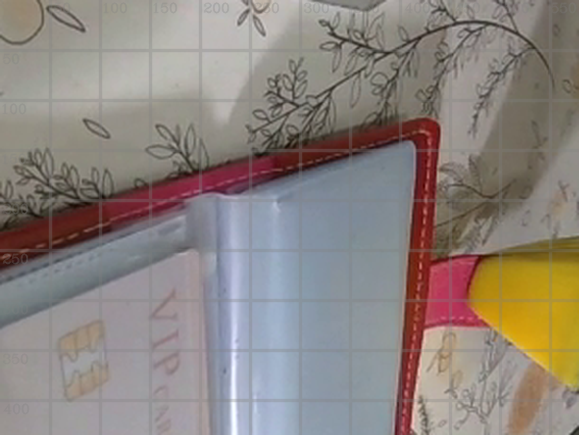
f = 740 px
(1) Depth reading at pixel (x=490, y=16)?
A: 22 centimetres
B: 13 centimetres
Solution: A
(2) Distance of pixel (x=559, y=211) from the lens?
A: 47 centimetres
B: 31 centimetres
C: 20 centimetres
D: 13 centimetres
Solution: B
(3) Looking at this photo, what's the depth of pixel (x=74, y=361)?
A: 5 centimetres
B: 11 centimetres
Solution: B
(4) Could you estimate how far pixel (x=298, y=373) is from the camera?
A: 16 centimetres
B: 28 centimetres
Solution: A
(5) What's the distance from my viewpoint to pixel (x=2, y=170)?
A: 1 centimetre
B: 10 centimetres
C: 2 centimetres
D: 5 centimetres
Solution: B
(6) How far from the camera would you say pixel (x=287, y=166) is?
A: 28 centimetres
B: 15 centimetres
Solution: B
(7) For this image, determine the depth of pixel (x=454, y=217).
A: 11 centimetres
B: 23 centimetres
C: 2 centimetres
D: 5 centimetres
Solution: B
